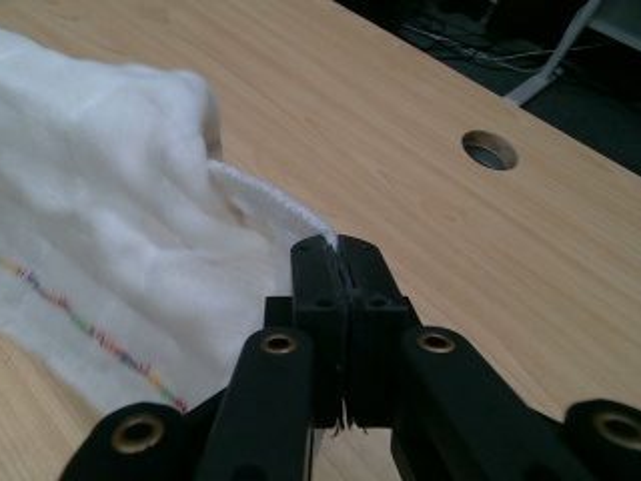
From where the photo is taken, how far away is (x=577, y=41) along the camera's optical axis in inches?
69.41

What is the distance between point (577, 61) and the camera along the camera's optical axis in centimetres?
184.0

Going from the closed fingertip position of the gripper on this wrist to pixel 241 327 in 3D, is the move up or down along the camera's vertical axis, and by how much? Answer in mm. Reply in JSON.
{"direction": "down", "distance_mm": 23}

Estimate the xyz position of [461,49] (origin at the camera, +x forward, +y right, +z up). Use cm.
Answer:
(183.3, 58.3, 79.4)

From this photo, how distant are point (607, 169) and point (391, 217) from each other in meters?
0.23

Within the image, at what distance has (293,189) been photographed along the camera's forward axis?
0.992 feet

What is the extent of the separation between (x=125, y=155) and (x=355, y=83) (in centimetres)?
29.0

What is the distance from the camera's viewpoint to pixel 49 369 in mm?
199

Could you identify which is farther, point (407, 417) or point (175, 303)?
point (175, 303)

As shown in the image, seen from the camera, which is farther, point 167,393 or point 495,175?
point 495,175

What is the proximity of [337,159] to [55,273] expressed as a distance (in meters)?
0.21

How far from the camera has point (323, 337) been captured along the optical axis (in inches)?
3.08

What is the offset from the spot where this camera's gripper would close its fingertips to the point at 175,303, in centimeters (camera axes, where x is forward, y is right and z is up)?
(4.3, -5.5, -1.6)

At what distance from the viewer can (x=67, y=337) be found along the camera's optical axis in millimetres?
200

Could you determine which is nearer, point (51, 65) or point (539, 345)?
point (51, 65)

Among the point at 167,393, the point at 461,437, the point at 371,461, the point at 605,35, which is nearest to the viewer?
the point at 461,437

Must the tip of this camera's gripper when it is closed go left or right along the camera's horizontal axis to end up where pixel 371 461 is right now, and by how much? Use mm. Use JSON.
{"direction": "right", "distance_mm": 22}

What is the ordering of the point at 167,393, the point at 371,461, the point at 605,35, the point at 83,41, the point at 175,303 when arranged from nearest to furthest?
the point at 175,303 < the point at 167,393 < the point at 371,461 < the point at 83,41 < the point at 605,35

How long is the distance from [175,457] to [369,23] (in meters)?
0.50

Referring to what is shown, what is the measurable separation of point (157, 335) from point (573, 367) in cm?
23.5

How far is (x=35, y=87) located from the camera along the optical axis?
0.518 feet

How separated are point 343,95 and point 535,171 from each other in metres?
0.17

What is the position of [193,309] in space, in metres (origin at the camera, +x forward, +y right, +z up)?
(0.153, -0.046, -0.025)

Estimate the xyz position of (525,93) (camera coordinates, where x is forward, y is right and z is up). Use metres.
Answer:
(1.678, 0.770, 0.555)

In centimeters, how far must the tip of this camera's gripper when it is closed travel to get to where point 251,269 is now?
4.9

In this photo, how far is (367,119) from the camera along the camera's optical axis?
0.37 m

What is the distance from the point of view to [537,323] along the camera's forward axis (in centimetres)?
27.6
